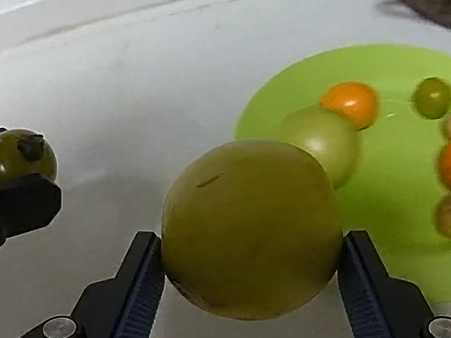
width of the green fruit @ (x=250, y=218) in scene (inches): 1.7
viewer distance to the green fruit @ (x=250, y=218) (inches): 4.0
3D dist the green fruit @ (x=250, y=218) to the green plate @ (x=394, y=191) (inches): 7.6
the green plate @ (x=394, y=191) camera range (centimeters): 27.1
